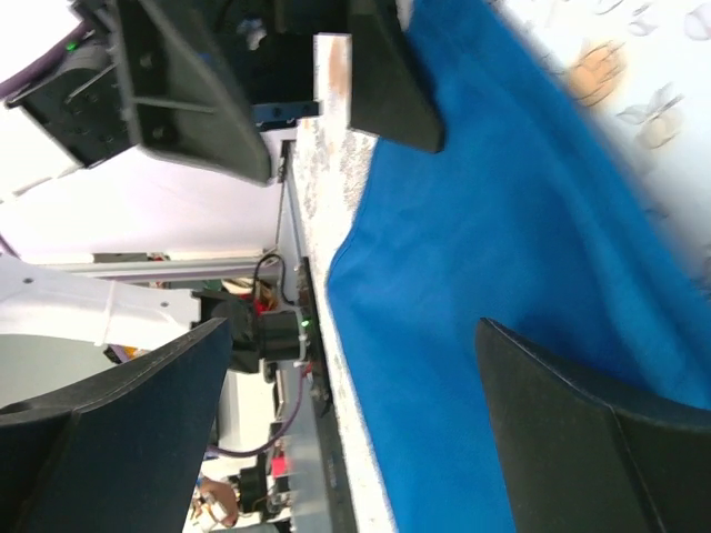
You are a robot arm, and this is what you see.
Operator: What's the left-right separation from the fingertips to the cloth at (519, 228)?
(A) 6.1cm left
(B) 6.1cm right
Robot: B
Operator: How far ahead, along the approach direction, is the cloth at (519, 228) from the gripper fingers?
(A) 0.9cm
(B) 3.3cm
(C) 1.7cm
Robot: B
